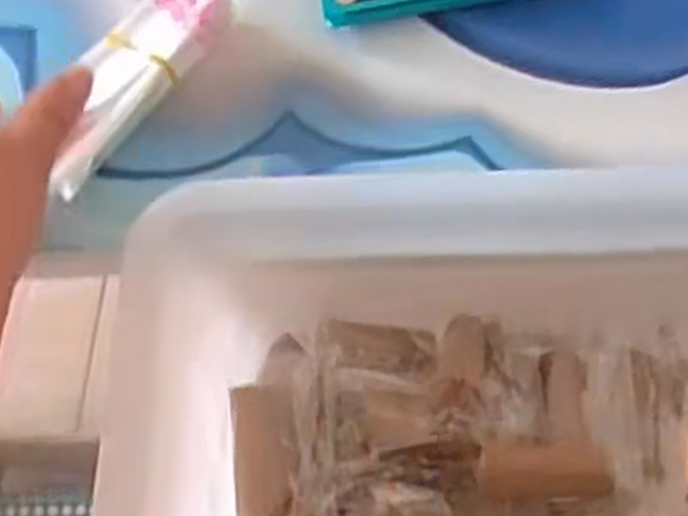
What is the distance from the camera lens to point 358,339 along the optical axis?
0.437 m

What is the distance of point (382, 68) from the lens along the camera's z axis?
464 mm

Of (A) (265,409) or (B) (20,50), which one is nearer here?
(A) (265,409)

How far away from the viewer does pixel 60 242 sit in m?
0.436

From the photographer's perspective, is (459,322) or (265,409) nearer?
(265,409)

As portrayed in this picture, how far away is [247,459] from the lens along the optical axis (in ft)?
1.345

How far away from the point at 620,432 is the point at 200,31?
0.242 m

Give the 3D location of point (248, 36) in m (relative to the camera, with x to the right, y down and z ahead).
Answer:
(-0.041, -0.096, 0.462)

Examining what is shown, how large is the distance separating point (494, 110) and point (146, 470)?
207mm

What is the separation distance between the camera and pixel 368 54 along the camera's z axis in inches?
18.30

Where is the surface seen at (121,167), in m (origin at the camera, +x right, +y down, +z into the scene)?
(-0.092, -0.038, 0.447)

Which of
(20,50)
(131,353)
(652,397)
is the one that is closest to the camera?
(131,353)

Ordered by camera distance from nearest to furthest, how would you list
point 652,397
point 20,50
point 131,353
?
1. point 131,353
2. point 652,397
3. point 20,50

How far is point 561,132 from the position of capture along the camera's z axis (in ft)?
1.474

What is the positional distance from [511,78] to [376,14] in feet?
0.212

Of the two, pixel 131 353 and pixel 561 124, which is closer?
pixel 131 353

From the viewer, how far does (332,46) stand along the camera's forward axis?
465mm

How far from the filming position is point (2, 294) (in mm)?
360

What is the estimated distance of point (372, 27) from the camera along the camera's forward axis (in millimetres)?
468

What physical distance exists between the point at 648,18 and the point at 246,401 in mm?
239

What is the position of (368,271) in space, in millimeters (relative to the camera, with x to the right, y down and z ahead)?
(11, 6, 457)

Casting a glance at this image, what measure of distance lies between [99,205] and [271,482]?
132mm
